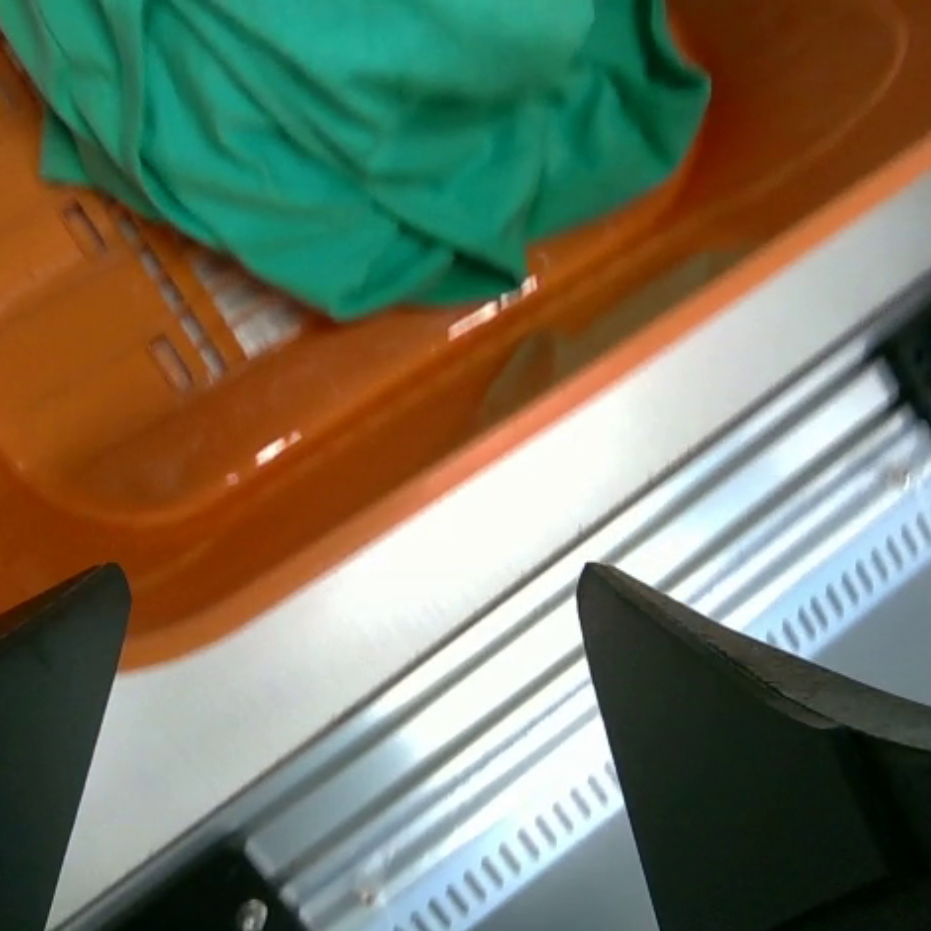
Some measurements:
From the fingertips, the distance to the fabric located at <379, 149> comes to 7.6 in.
